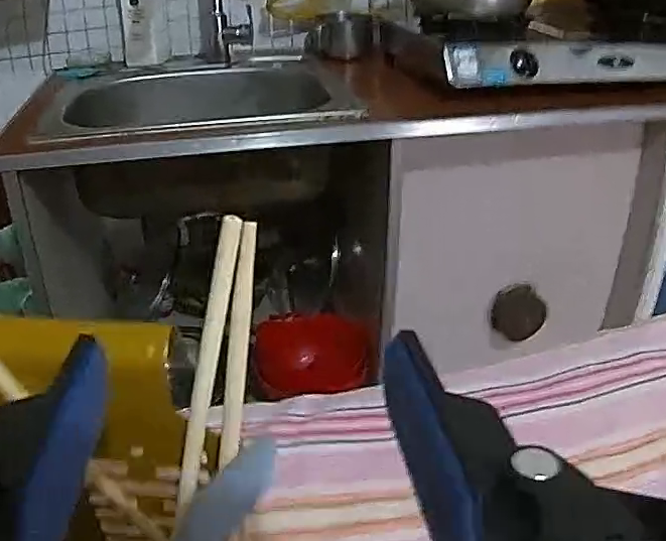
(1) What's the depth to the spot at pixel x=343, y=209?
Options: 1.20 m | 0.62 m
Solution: 1.20 m
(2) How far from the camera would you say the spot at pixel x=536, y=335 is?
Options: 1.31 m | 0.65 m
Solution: 1.31 m
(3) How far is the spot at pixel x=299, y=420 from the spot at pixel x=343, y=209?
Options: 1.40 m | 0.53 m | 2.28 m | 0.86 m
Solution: 0.86 m
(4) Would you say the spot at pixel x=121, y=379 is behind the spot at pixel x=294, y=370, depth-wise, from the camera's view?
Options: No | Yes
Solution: No
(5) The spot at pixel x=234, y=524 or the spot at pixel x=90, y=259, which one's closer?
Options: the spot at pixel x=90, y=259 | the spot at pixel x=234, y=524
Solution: the spot at pixel x=234, y=524
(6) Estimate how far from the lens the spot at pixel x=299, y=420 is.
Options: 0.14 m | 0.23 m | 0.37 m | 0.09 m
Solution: 0.37 m
